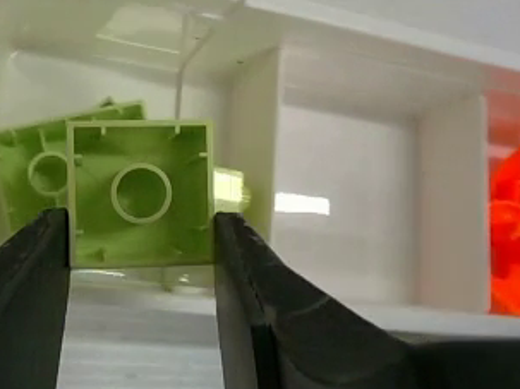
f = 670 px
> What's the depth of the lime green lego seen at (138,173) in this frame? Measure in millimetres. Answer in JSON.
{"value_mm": 148}
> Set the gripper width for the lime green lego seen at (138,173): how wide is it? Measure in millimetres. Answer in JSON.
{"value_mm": 31}
